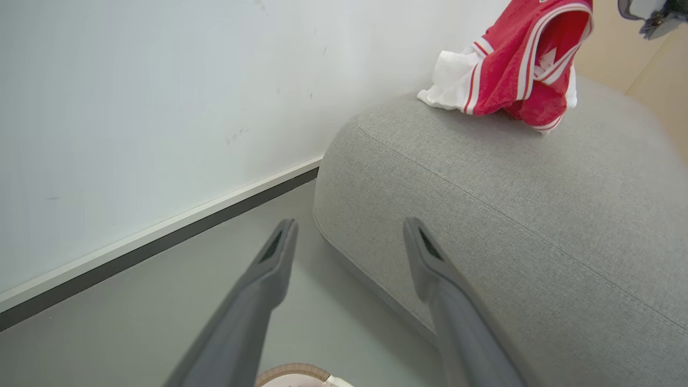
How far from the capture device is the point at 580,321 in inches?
10.22

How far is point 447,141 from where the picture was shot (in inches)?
13.92

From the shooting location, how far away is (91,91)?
1.066ft

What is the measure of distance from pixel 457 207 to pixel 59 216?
0.571 meters

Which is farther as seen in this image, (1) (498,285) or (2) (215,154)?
(2) (215,154)

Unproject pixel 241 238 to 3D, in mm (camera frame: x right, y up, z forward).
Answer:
(-238, -77, 602)

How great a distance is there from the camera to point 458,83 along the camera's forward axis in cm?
38.4

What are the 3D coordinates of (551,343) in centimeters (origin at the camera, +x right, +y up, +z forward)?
(22.7, -15.3, 27.9)

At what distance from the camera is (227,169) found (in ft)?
1.831

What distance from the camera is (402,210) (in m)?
0.350

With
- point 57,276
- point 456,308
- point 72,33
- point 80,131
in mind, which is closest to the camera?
point 456,308

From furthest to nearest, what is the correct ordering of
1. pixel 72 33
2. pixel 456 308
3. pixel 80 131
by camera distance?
pixel 80 131 > pixel 72 33 > pixel 456 308

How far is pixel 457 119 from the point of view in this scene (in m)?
0.385

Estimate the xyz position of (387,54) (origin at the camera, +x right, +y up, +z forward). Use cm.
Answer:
(11.9, 42.0, 72.5)

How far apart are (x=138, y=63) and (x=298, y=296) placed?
45.9 centimetres

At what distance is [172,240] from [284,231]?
565mm

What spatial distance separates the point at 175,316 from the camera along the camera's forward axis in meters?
0.455

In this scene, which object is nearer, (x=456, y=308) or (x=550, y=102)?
(x=456, y=308)

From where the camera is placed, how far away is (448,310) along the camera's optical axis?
0.069 m

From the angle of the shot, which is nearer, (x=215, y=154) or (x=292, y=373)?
(x=292, y=373)

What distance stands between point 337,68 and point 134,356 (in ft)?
2.261

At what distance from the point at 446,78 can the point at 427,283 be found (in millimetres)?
397

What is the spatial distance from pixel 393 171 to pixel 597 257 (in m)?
0.239
